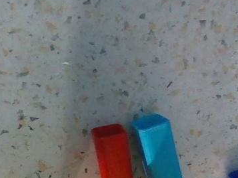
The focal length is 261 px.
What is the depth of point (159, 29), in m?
0.089
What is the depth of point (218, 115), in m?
0.098
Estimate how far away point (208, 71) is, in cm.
9.4
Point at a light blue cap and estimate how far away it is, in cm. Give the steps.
Location: (157, 150)
Opposite edges: (143, 161), (177, 152)
Size in pixels = √((177 - 143)² + (161 - 152)²) = 35 px
Actual size ≈ 1.2 cm
Distance from the camera = focal length × actual size / size in pixels = 261 × 1.2 / 35 = 8.9 cm
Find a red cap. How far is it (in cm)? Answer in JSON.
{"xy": [112, 164], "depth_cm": 8.4}
